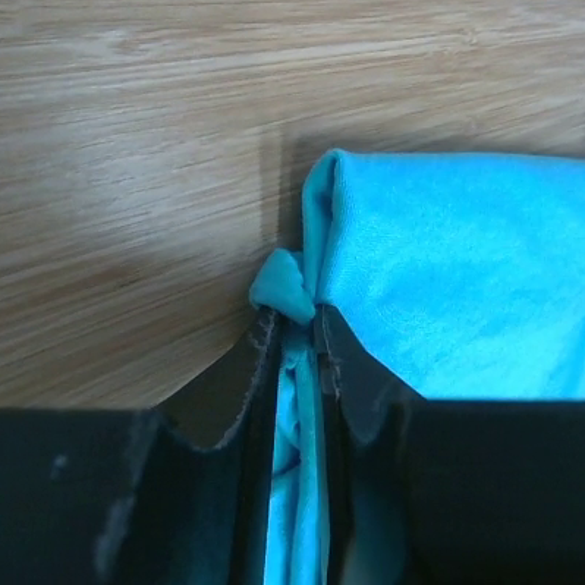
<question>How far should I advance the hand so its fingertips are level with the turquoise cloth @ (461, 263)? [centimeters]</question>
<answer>Approx. 2.9 centimeters</answer>
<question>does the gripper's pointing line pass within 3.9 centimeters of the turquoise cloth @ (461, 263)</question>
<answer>No</answer>
